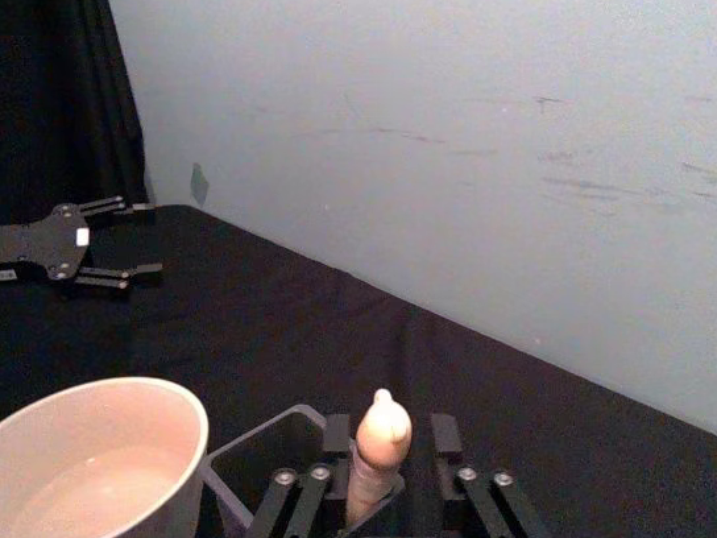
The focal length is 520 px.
In the comparison between the point at (463,172) and the point at (630,409), the closer to the camera is the point at (630,409).
From the viewpoint of this photo, the point at (291,241) is 28.2in away.
Measured from the camera, the point at (178,20) is 29.5in away.
